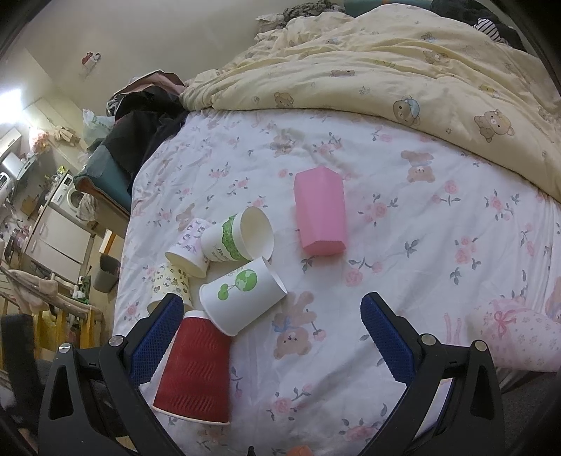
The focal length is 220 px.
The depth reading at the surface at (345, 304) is 208 mm.
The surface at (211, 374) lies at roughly 179 mm from the camera.
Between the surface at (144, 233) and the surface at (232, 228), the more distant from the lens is the surface at (144, 233).
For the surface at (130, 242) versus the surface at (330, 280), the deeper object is the surface at (130, 242).
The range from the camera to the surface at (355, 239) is 242 mm.
